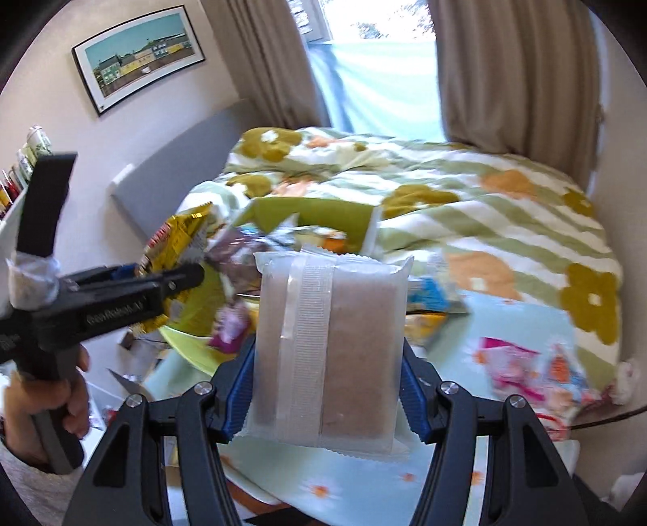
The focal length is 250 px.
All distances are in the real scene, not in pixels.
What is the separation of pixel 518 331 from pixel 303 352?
0.351 m

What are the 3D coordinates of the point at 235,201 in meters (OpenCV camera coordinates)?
(-0.316, -0.265, 0.825)

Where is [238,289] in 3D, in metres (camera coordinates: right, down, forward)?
(-0.115, 0.019, 0.322)

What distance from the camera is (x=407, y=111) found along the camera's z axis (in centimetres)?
112.5

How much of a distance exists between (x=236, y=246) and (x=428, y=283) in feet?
0.874

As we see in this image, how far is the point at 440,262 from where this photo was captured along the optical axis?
1.063ft

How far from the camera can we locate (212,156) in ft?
3.771

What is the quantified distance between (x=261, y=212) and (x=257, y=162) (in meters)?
0.741

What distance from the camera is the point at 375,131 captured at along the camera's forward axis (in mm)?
1307

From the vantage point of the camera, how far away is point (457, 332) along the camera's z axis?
310mm

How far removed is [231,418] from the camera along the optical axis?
0.065m

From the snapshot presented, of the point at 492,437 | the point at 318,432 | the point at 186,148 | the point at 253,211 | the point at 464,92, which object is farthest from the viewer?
the point at 186,148

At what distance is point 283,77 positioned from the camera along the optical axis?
110.3cm

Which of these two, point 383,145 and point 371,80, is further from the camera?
point 371,80

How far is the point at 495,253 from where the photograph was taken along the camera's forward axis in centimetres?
56.5

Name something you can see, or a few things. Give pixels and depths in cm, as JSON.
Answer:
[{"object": "daisy cloth", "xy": [505, 323], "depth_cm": 29.3}, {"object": "green box", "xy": [316, 214], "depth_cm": 41.3}]

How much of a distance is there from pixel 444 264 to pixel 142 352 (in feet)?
4.569

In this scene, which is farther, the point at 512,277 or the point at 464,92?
the point at 464,92
